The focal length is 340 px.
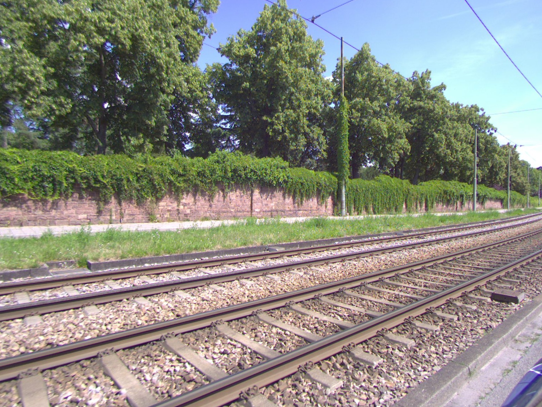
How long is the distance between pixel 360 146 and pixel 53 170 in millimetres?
26097

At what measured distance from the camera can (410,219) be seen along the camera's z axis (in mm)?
19096

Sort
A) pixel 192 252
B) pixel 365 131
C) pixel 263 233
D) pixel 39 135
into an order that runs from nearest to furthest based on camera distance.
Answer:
pixel 192 252 → pixel 263 233 → pixel 365 131 → pixel 39 135

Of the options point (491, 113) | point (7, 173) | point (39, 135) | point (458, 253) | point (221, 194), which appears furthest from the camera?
point (491, 113)

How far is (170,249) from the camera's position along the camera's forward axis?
823cm

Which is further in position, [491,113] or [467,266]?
[491,113]

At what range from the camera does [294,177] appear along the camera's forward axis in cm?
2143

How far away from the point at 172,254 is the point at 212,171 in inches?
389

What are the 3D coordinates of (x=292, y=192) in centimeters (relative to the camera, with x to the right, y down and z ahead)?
(138, -64, 2170)

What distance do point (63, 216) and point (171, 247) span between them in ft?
25.5

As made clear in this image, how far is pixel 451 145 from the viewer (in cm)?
3973

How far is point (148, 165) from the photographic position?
1547 cm

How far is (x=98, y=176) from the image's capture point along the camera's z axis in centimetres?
1394

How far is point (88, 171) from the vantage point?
1374 cm

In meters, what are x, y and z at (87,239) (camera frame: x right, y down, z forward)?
(-4.73, 0.88, 8.73)

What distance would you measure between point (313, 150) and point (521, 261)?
27.1m

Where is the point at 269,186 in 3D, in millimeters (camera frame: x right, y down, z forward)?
(-111, -1003, 20430)

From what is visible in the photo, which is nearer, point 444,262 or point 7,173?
point 444,262

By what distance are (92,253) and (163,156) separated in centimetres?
976

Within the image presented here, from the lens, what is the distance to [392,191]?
29.0 metres

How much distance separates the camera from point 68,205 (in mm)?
13576

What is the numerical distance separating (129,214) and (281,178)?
29.7 ft

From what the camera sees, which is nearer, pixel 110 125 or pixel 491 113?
pixel 110 125
